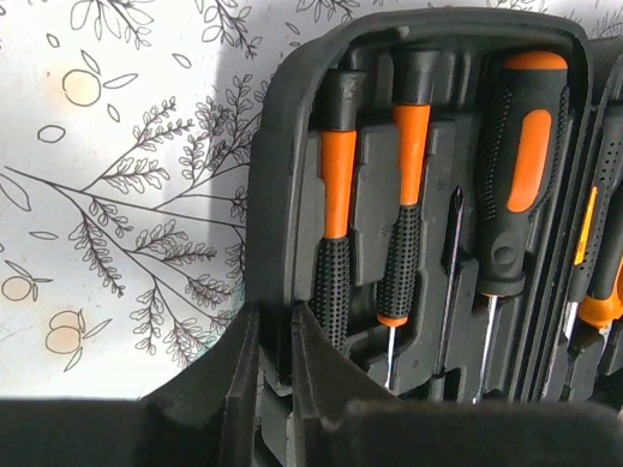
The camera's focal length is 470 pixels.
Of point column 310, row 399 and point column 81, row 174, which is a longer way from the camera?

Point column 81, row 174

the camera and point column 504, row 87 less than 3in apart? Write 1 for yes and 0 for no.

0

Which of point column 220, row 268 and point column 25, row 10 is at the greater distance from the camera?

Point column 220, row 268

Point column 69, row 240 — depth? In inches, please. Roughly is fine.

5in

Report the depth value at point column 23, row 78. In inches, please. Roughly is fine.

4in

